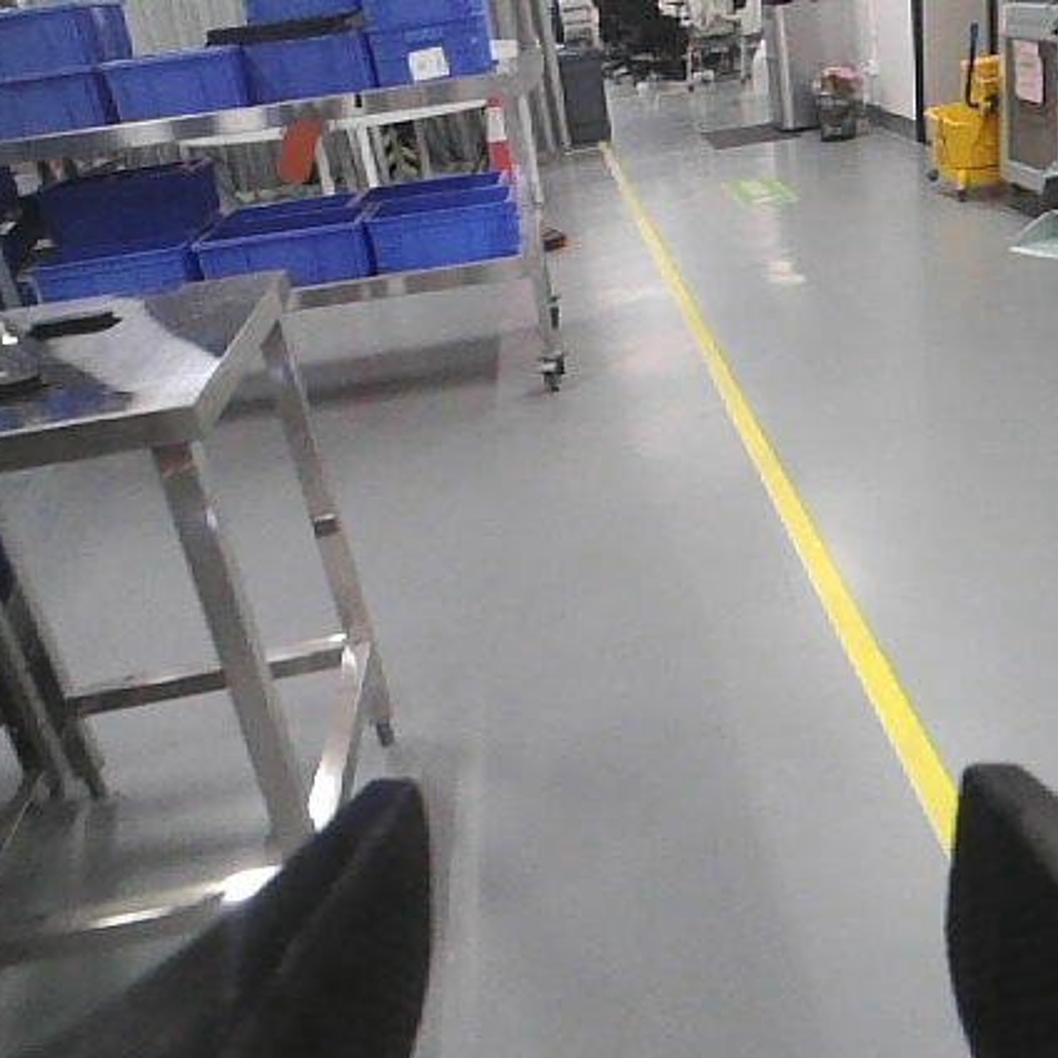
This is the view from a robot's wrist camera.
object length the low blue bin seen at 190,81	0.3 m
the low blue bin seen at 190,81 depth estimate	3.4 m
